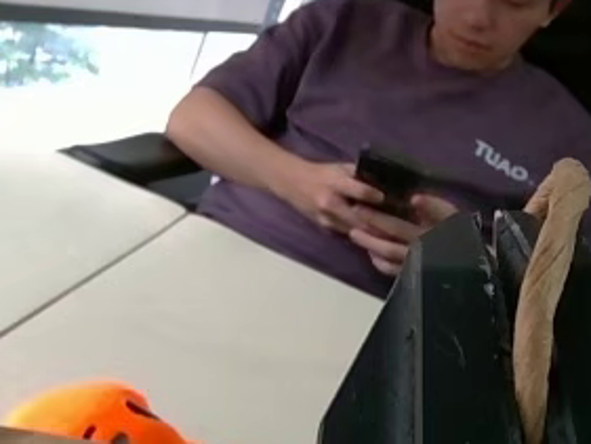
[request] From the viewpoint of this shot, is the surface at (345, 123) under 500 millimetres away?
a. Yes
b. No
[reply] b.
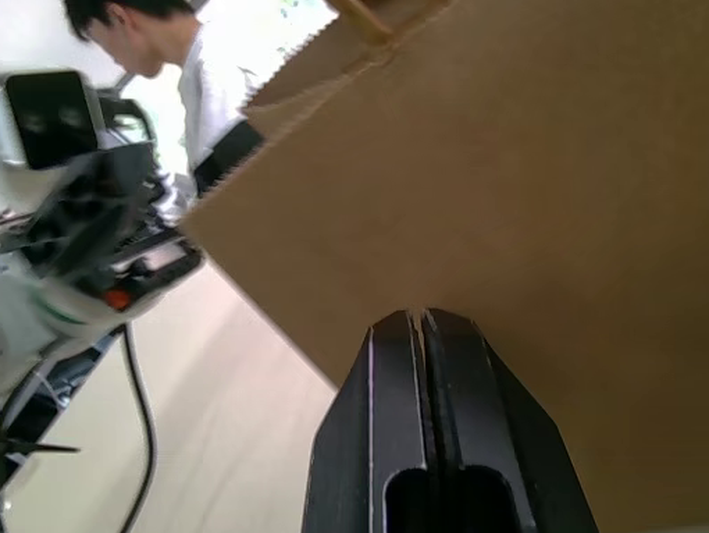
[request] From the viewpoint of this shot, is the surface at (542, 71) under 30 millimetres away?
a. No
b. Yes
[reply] a.
